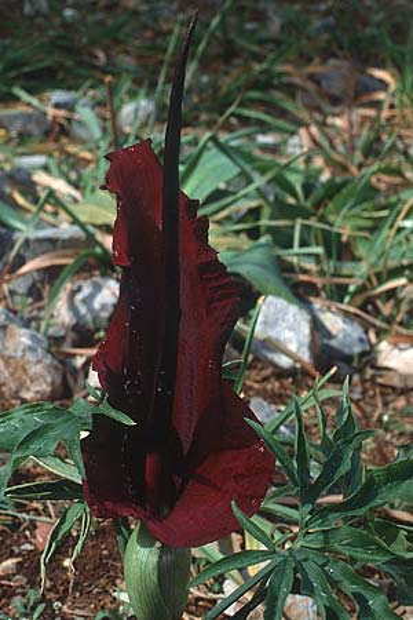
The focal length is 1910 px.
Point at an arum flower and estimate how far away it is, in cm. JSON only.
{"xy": [170, 363], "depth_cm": 139.1}
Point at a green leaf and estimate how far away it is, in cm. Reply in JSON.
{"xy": [302, 453], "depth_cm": 141.3}
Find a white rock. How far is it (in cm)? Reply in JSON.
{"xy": [282, 332], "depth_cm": 210.2}
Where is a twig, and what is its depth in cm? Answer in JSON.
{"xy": [112, 110], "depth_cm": 222.0}
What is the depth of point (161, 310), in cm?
139.6
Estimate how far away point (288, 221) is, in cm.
227.5
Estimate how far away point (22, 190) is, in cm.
244.5
